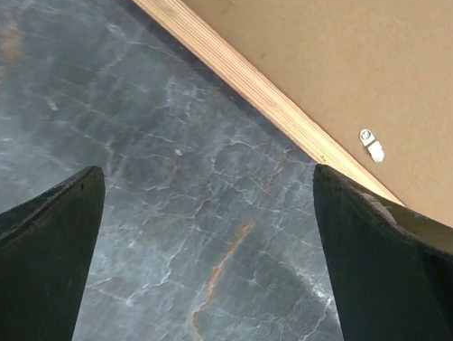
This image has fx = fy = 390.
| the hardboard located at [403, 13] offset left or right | 110 mm to the right |
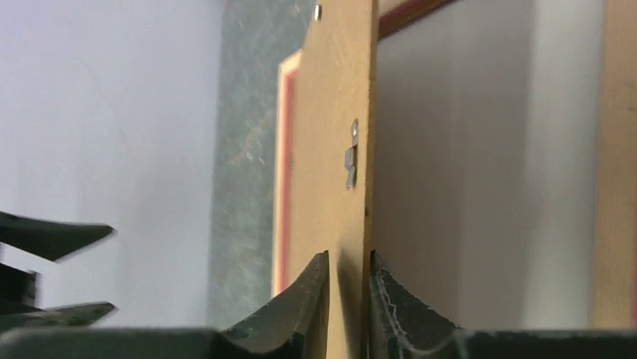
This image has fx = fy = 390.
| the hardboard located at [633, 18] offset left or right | 120 mm to the right |
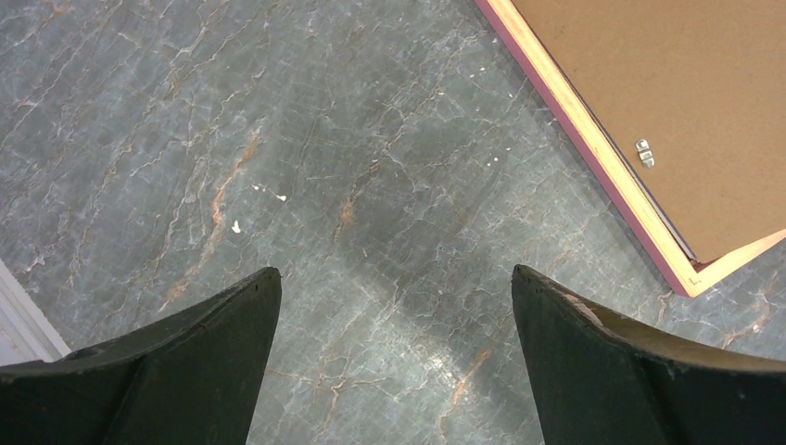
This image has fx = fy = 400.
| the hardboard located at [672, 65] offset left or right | 220 mm to the right |
